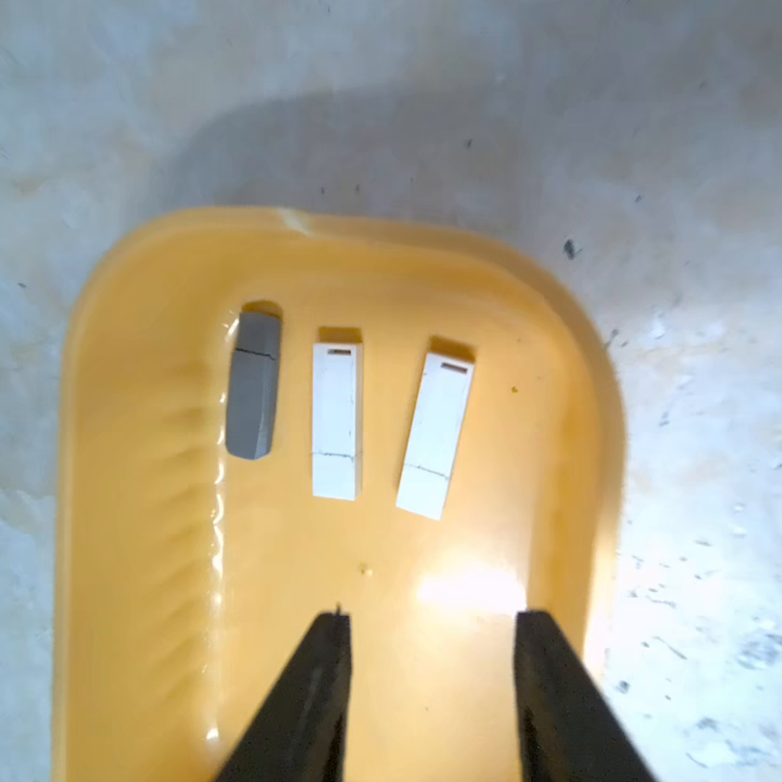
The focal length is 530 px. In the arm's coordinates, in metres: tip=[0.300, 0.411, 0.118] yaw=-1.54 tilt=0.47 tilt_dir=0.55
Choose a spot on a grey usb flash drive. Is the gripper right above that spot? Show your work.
Grey usb flash drive: pixel (253, 385)
Going straight down, the gripper lands at: (476, 475)
Gap right in the picture ≈ -0.080 m
Gap up in the picture ≈ 0.029 m
Picture right, in the arm's axes = (cos(yaw), sin(yaw)) = (cos(-1.54), sin(-1.54)) = (0.031, -1.000)
Picture up, in the arm's axes = (-sin(yaw), cos(yaw)) = (1.000, 0.031)
Move = gap right × picture right + gap up × picture up = -0.080 × (0.031, -1.000) + 0.029 × (1.000, 0.031) = (0.027, 0.081) m
Target = tip + move = (0.300, 0.411) + (0.027, 0.081) = (0.327, 0.492) m
Distance to move = √(0.027² + 0.081²) = 0.085 m
Lined up (within 0.02 m)? 0.085 ≥ 0.02, so no
